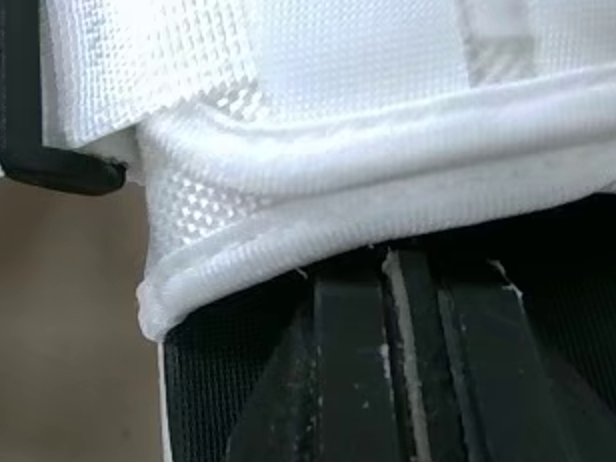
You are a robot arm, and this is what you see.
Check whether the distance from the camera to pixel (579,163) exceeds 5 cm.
Yes.
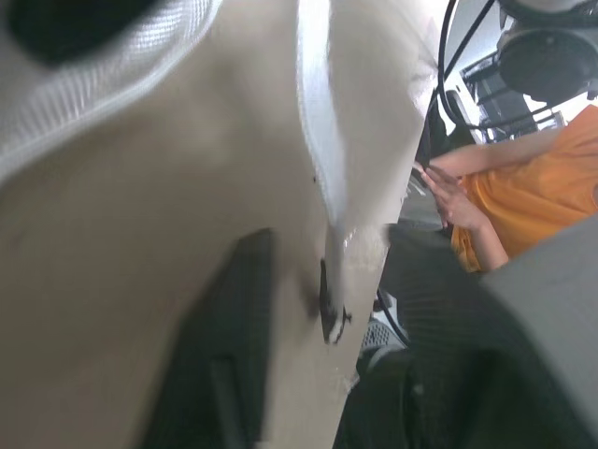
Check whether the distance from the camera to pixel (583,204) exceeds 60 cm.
Yes.
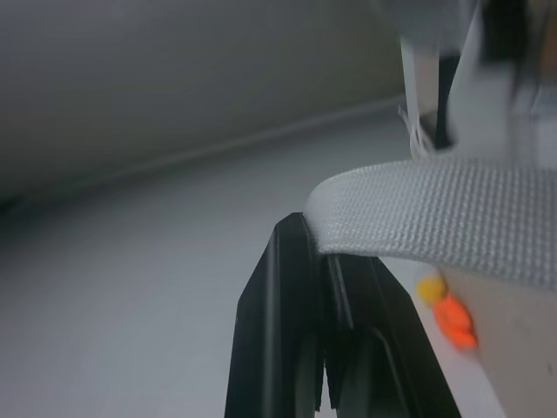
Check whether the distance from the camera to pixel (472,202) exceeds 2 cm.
Yes.
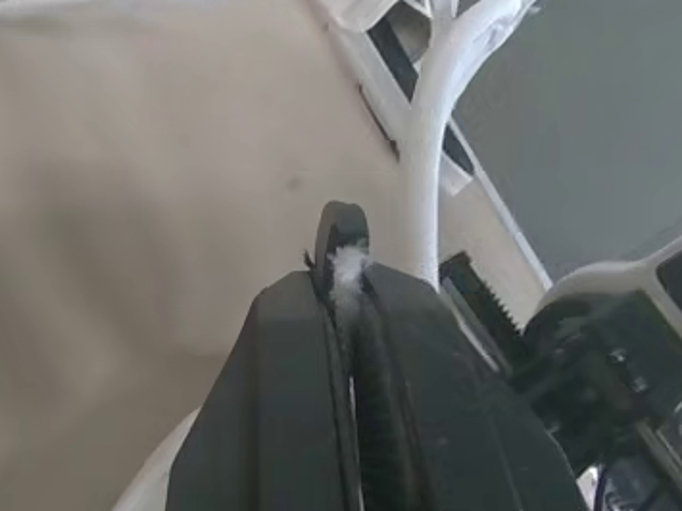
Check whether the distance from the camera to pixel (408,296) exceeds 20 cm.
No.
